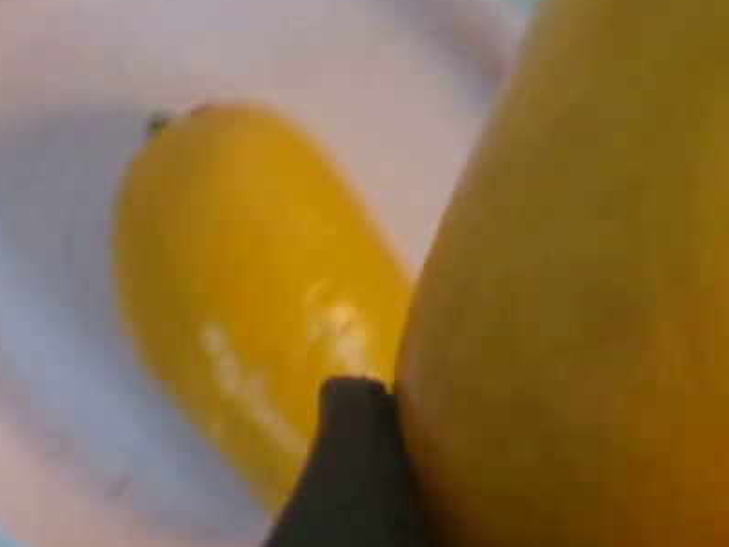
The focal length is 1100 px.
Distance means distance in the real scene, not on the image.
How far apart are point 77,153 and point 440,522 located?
0.676 feet

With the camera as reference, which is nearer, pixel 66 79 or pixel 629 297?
pixel 629 297

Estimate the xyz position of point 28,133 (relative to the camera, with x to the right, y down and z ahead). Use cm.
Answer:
(-8.5, -3.5, 27.2)

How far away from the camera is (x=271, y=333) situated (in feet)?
0.751

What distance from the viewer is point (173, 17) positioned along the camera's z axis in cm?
26.7

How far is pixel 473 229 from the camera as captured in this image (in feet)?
0.302

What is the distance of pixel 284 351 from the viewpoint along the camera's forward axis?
8.96 inches

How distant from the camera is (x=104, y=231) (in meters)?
0.278

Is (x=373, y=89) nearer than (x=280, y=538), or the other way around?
(x=280, y=538)

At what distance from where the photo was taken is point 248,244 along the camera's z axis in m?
0.230

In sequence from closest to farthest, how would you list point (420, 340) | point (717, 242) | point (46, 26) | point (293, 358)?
point (717, 242) → point (420, 340) → point (293, 358) → point (46, 26)

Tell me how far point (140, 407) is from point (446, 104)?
0.112 metres

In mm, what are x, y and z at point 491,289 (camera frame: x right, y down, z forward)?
(10, 1, 87)

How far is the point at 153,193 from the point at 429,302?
0.153 m

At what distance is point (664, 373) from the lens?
0.076 m

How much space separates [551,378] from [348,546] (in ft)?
0.062

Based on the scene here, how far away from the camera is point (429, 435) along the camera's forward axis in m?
0.093

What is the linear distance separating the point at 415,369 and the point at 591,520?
0.076ft

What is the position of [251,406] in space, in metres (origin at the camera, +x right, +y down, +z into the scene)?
(-0.024, 0.029, 0.236)

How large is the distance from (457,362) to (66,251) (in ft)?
0.680

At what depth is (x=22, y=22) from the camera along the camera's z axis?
0.258 metres

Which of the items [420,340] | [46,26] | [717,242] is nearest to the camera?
[717,242]

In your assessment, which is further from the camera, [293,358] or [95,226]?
[95,226]
